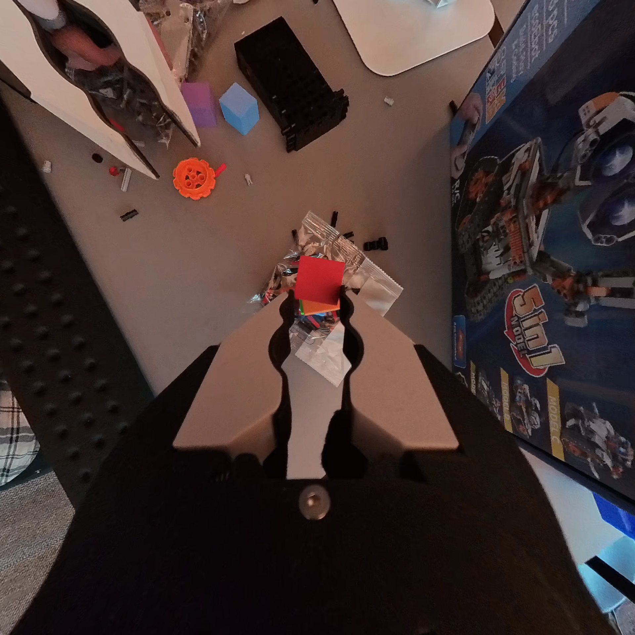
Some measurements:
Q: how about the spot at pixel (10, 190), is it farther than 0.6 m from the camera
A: nope
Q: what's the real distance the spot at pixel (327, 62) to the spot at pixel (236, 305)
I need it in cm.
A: Around 27.9 cm.
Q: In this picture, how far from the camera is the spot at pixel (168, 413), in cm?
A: Maybe 6.9 cm.
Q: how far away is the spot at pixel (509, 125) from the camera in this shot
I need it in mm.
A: Its depth is about 203 mm.
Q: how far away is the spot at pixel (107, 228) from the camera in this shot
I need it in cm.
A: Close to 26.2 cm.
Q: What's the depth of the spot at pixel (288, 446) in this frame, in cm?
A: It's 27.3 cm away.
